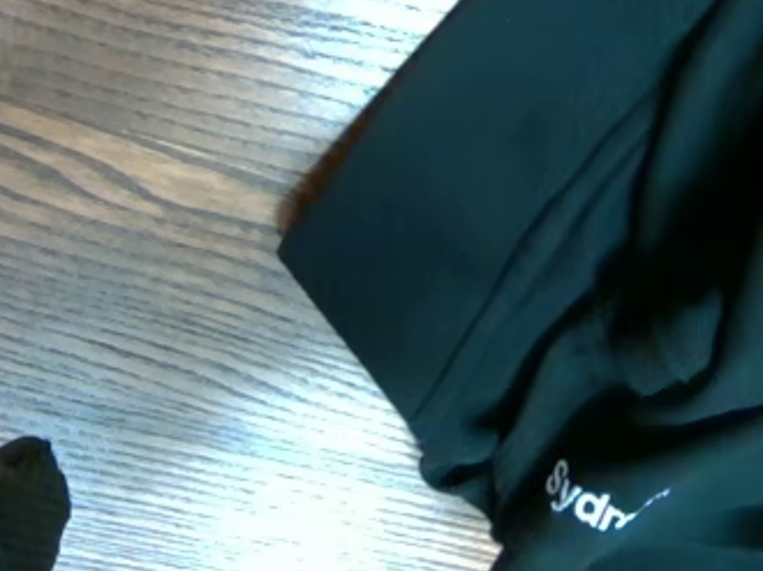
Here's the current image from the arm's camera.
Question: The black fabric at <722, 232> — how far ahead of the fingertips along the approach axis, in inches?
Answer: approximately 3.9in

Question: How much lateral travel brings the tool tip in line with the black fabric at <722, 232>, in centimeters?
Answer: right: 7.6cm

